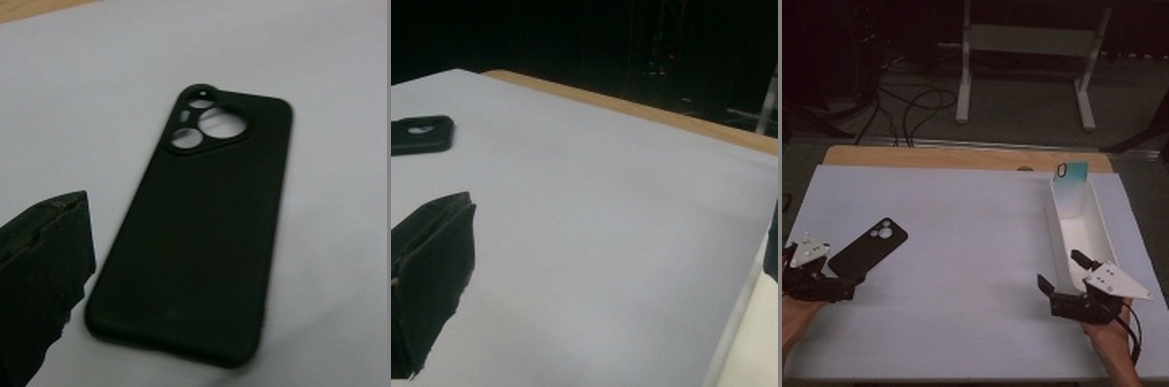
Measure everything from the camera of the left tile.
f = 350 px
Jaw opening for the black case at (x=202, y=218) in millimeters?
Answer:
Roughly 75 mm
